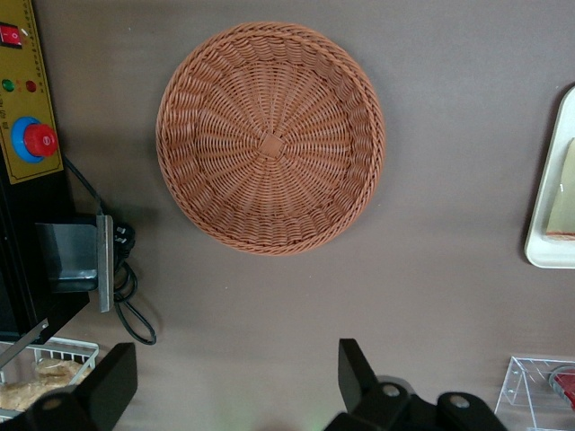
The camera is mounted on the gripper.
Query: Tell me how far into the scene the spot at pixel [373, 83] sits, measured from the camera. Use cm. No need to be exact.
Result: 46 cm
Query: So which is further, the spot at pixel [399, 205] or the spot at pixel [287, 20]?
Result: the spot at pixel [399, 205]
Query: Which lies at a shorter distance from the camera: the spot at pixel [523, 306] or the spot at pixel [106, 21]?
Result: the spot at pixel [106, 21]
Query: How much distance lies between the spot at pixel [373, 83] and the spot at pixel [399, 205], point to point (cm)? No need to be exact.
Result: 18 cm
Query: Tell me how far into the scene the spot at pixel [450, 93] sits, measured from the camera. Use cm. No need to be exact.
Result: 46 cm
